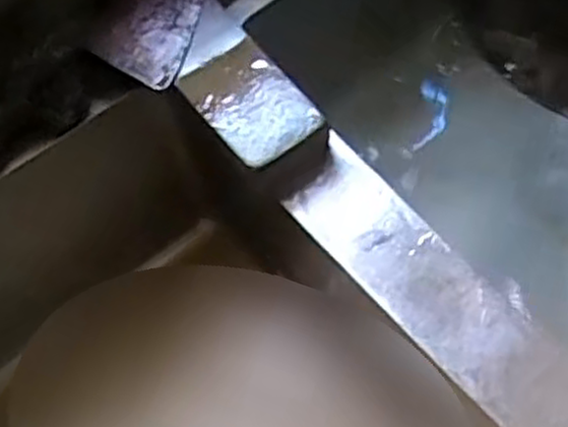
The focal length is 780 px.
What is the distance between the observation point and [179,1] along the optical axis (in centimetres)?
68.0

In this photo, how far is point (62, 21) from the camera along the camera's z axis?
711 millimetres

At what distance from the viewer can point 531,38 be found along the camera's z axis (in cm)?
72.3

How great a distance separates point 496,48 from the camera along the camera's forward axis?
29.59 inches

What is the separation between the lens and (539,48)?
72.9 centimetres

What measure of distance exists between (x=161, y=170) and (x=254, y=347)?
0.675ft

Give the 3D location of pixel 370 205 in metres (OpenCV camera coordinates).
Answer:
(0.069, -0.006, 0.625)

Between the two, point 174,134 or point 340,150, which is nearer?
point 340,150

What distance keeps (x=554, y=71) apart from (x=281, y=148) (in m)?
0.311

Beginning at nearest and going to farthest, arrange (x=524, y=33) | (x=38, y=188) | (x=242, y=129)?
(x=242, y=129)
(x=524, y=33)
(x=38, y=188)

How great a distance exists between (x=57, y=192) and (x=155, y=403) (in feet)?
0.771

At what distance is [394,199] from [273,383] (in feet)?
0.941

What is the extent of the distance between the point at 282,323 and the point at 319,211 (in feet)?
0.774

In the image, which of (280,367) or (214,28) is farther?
(280,367)

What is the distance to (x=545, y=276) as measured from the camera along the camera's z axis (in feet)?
2.780

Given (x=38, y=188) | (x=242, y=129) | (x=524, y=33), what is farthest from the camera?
(x=38, y=188)

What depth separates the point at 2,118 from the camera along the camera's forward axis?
0.663m

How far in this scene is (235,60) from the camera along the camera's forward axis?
0.658 meters

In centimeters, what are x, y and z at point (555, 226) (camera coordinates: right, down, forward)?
(30.0, 1.4, 84.0)

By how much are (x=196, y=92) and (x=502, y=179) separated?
370 mm

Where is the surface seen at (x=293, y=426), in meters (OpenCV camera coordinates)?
(0.010, 0.219, 0.813)

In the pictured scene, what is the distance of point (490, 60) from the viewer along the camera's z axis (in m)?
0.769

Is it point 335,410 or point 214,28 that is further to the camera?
point 335,410
